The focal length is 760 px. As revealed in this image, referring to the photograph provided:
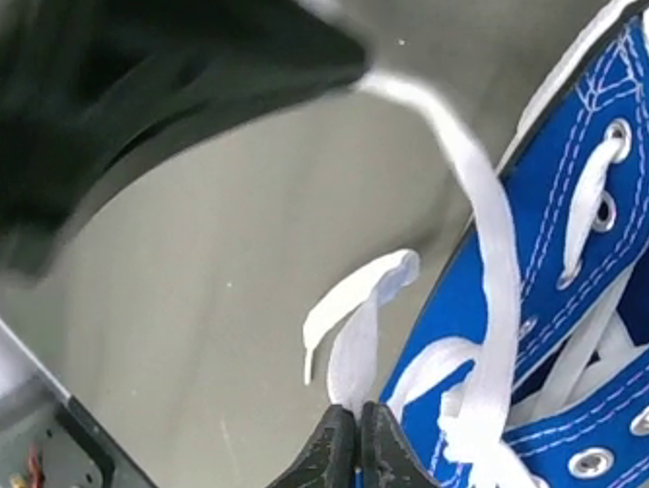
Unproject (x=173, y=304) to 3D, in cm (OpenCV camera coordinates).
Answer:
(-6.8, 2.8, 35.4)

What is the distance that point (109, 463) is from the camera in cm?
42.8

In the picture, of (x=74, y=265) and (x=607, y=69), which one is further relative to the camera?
(x=74, y=265)

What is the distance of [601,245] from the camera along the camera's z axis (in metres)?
0.17

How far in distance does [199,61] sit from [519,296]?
0.09 m

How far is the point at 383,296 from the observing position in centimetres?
26.2

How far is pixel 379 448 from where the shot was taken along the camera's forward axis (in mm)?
113

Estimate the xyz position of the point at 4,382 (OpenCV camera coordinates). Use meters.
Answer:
(-0.045, 0.020, 0.109)

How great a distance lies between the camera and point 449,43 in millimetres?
230

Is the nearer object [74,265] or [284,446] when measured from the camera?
[284,446]

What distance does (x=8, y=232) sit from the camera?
15.7 centimetres

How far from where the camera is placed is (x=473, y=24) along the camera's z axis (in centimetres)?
22.4

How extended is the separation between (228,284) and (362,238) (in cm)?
7.9

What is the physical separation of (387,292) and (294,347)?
0.06 metres

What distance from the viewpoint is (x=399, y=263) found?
10.00 inches

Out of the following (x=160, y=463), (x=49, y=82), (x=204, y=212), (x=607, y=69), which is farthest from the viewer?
(x=160, y=463)

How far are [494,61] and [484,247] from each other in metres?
0.06

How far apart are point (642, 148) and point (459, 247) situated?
65 millimetres

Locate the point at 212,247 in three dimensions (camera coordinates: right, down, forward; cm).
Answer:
(-4.6, 0.2, 32.5)

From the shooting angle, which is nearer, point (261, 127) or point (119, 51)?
point (119, 51)

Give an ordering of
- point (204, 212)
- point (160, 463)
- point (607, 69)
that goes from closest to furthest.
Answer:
1. point (607, 69)
2. point (204, 212)
3. point (160, 463)

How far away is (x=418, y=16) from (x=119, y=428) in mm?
283

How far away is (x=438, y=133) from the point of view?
0.784 ft
